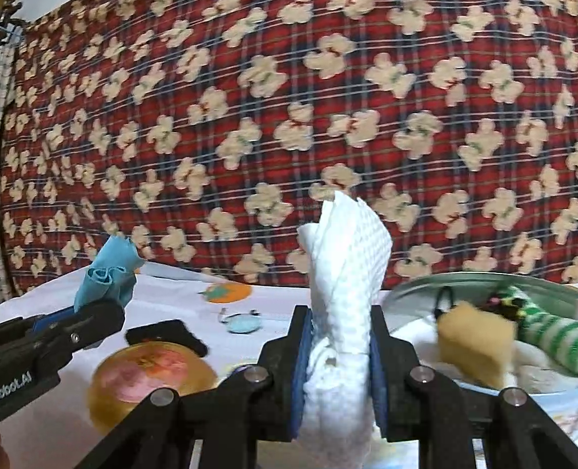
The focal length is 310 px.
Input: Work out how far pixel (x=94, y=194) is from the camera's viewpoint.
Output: 23.4 inches
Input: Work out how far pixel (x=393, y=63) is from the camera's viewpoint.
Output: 15.8 inches
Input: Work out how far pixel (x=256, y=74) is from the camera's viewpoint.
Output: 17.6 inches
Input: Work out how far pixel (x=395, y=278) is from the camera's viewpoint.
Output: 19.4 inches
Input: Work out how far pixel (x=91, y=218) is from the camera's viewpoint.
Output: 25.1 inches
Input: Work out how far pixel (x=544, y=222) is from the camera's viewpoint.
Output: 15.9 inches
